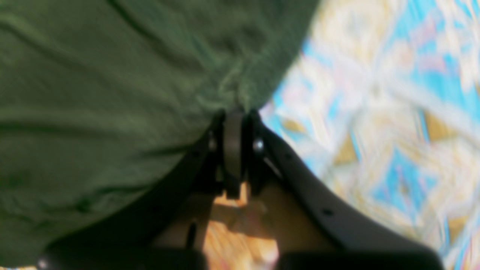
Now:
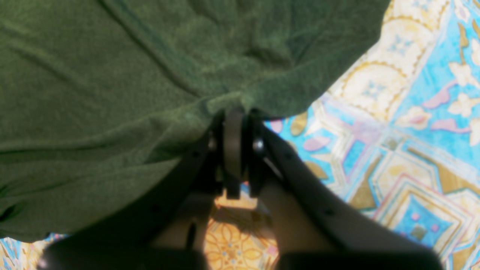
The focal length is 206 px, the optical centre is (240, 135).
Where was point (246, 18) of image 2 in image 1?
out of view
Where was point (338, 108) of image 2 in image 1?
[317, 52]
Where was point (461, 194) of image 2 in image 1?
[452, 142]
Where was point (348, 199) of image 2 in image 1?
[328, 154]
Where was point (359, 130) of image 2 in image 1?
[340, 76]
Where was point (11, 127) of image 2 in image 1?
out of view
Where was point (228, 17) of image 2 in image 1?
out of view
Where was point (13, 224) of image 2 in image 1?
out of view
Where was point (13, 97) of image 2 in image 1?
out of view
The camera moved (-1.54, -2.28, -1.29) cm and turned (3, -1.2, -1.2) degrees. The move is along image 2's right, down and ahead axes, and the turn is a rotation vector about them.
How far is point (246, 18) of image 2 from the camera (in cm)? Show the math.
Same point in image 1: out of view, so can't triangulate
Depth ≈ 12.8 cm
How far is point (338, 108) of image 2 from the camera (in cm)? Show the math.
Same point in image 1: (317, 52)
Lens distortion: small
Without the rotation = (317, 52) rotated by (-3, 1.2, 1.2) degrees = (322, 65)
Shift in y = 65 − 108 = -43 px
Pixels from centre = 65 − 135 = -70 px
Depth = (focal length × move down − pixels from centre × move ahead) / shift = (206 × (-2.28) − (-70) × (-1.29)) / (-43) = (-469.68 − 90.3) / (-43) = -559.98 / (-43) = 13.0 cm
